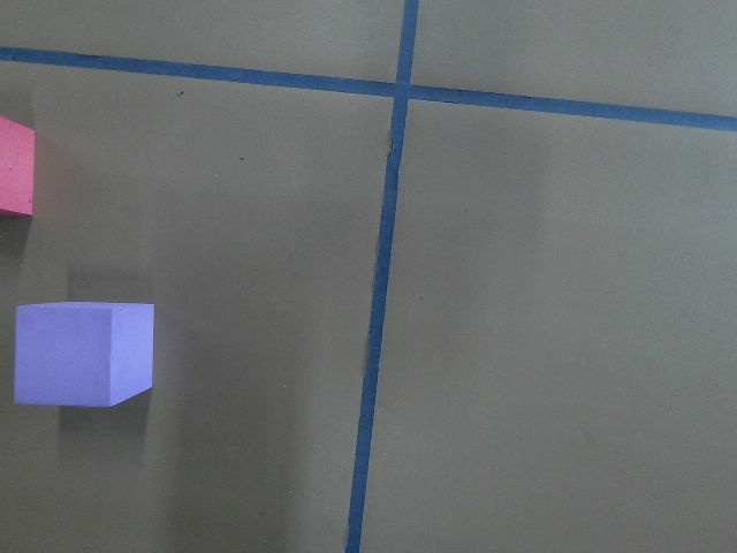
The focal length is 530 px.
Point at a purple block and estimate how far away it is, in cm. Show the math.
Pixel: (83, 354)
Edge pixels: (84, 302), (84, 407)
Apparent span = 407 − 302 = 105 px
Actual span ≈ 6.3 cm
Distance = focal length × actual span ÷ apparent span = 530 × 6.3 ÷ 105 = 31.8 cm
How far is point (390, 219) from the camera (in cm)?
38.0
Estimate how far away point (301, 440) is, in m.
0.38
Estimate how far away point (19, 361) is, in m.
0.32
